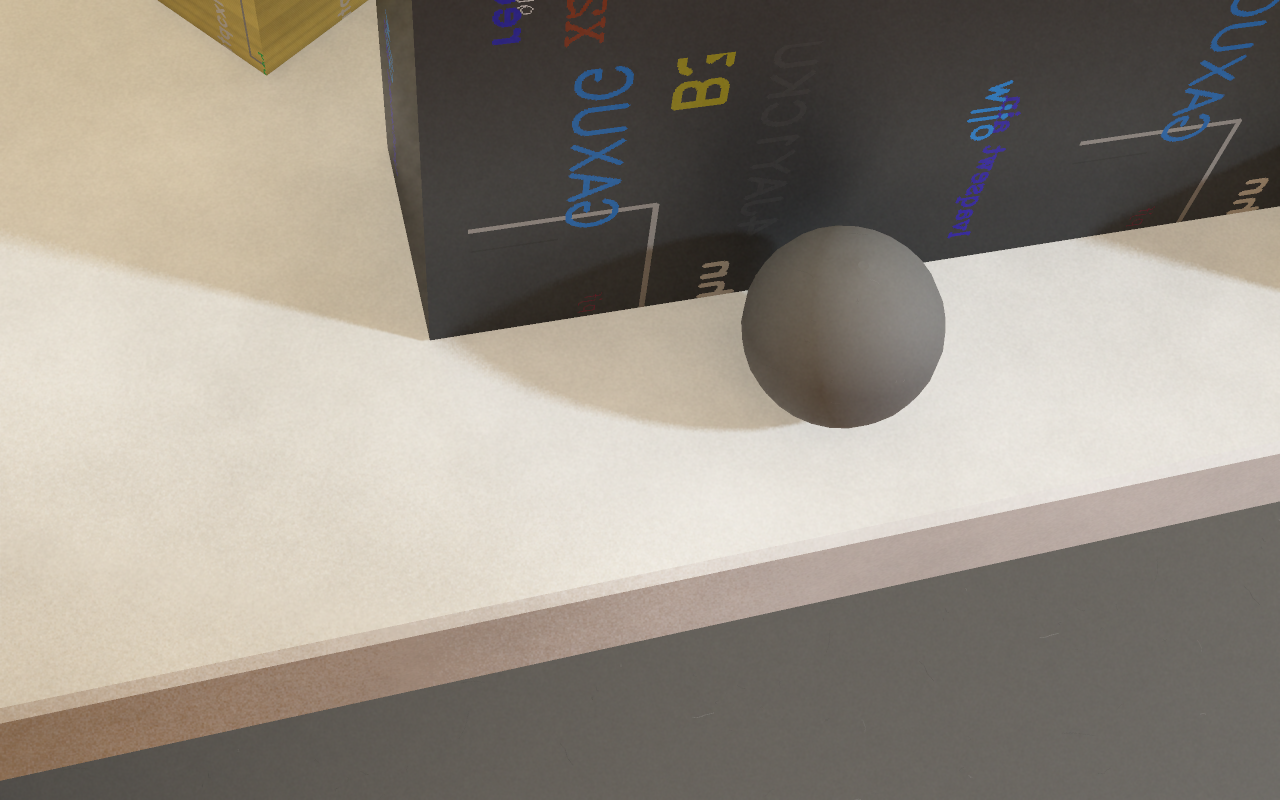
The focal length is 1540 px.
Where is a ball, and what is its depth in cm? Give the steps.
Location: (843, 326)
Endpoints: (741, 327), (944, 327)
Span in the image = 944 − 741 = 203 px
Real span ≈ 3.8 cm
Distance from the camera = focal length × real span / span in the image = 1540 × 3.8 / 203 = 28.8 cm
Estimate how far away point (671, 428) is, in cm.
31.1
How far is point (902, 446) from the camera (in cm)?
31.3
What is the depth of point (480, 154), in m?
0.272
